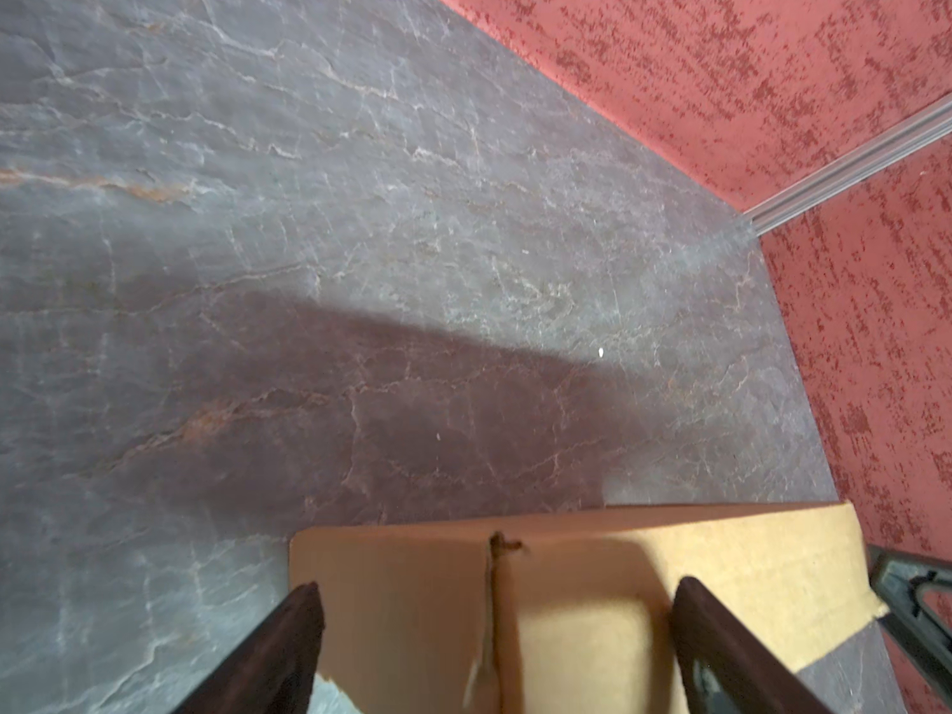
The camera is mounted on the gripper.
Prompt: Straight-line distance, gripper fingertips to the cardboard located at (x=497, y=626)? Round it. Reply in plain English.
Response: From the end effector fingertips to the cardboard located at (x=497, y=626) it is 2 centimeters.

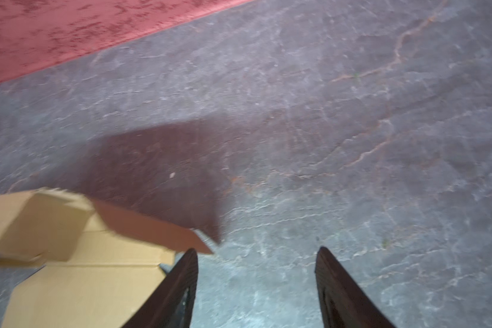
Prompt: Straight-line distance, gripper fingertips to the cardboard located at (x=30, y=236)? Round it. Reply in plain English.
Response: From the end effector fingertips to the cardboard located at (x=30, y=236) it is 15 centimeters.

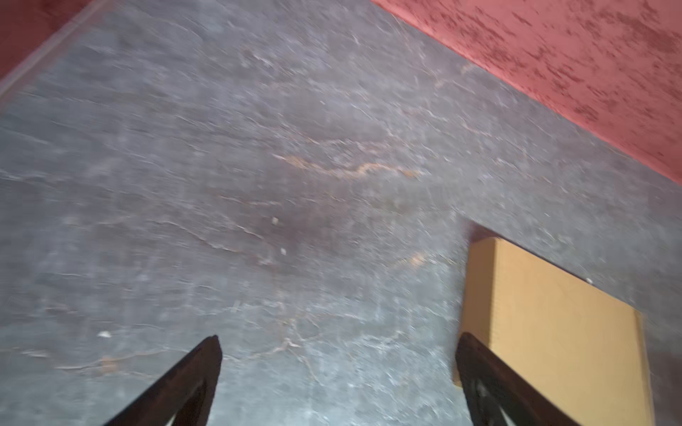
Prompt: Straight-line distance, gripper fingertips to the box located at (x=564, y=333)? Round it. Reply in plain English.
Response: From the end effector fingertips to the box located at (x=564, y=333) it is 28 centimeters.

